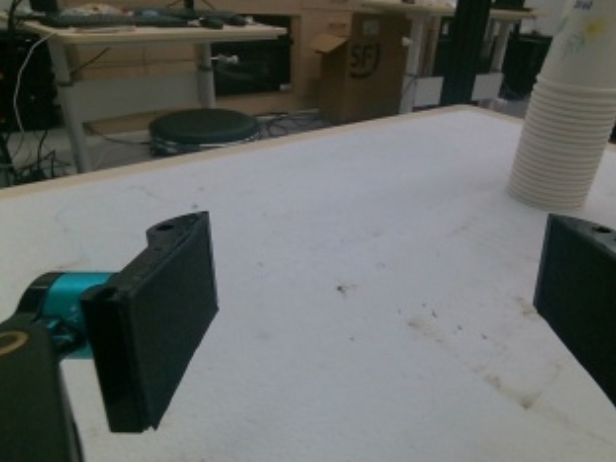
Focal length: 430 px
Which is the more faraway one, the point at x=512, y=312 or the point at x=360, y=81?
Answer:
the point at x=360, y=81
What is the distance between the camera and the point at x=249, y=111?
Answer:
2.84 m
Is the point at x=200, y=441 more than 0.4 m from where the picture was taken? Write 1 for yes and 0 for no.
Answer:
0
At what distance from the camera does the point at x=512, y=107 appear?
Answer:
3.15 m
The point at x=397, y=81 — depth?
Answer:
2.69 m
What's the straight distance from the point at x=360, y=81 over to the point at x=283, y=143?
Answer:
2.27 m
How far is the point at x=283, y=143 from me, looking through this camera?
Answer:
0.51 m
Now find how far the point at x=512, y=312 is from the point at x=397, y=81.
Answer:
2.67 m
